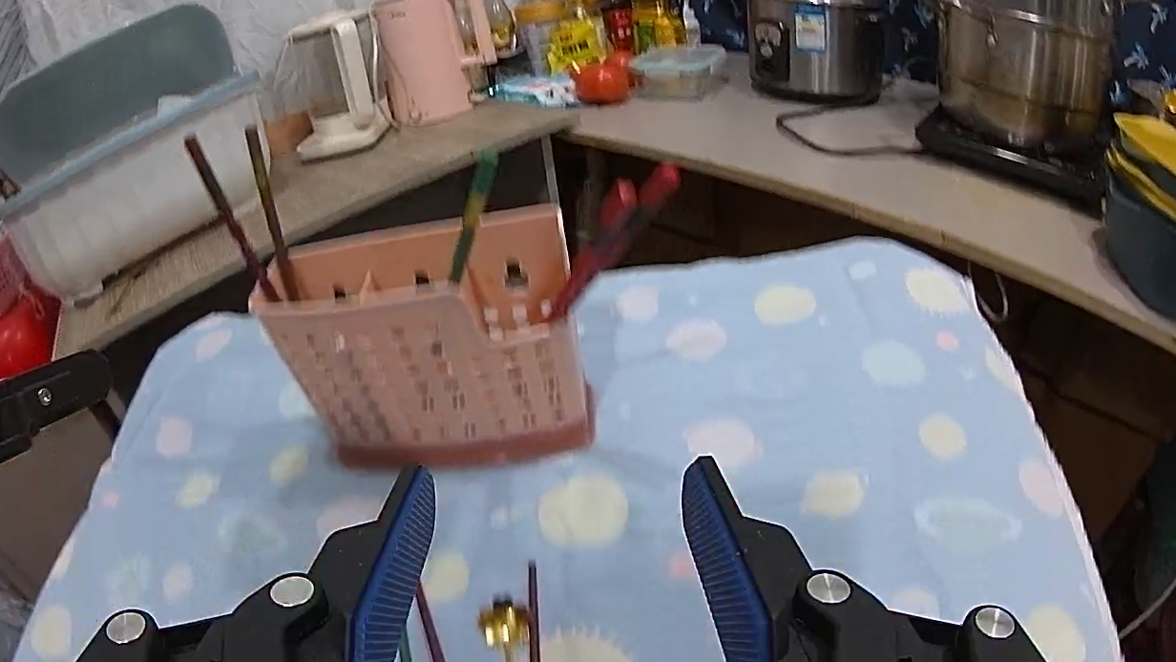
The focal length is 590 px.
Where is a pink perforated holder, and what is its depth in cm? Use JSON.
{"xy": [413, 366], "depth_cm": 33.6}
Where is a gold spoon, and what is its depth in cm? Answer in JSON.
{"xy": [504, 621], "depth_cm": 28.2}
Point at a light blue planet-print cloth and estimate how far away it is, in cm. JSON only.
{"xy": [859, 410], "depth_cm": 35.2}
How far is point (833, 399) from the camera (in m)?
0.365
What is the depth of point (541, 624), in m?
0.287
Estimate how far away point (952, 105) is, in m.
0.633
